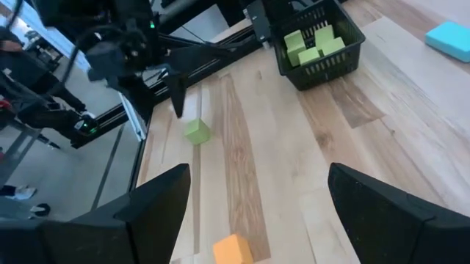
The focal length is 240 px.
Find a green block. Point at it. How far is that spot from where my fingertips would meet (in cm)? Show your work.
Where the fingertips would meet: at (261, 174), depth ~ 10.9 cm
Green block: at (196, 129), depth ~ 39.1 cm
Forward = object depth - fingertip depth = 39.1 - 10.9 = 28.2 cm
Right of the fingertips ~ -8.0 cm
Down from the fingertips ~ -2.7 cm
Total distance = sqrt(forward**2 + right**2 + down**2) = sqrt(28.2**2 + (-8.0)**2 + (-2.7)**2) = 29.4 cm
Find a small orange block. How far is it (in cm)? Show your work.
Pixel: (232, 253)
Opposite edges: (213, 248), (249, 248)
Span in the image = 249 - 213 = 36 px
Real span ~ 3.8 cm
Depth = focal length * real span / span in the image = 240 * 3.8 / 36 = 25.3 cm
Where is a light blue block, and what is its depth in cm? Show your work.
Pixel: (448, 37)
Opposite edges: (445, 52), (458, 25)
Span in the image = sqrt((458 - 445)**2 + (52 - 25)**2) = 30 px
Real span ~ 3.5 cm
Depth = focal length * real span / span in the image = 240 * 3.5 / 30 = 28.0 cm
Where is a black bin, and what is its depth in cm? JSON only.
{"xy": [325, 14], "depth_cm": 40.5}
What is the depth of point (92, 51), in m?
0.287
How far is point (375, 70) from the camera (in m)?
0.323
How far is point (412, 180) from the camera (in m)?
0.224
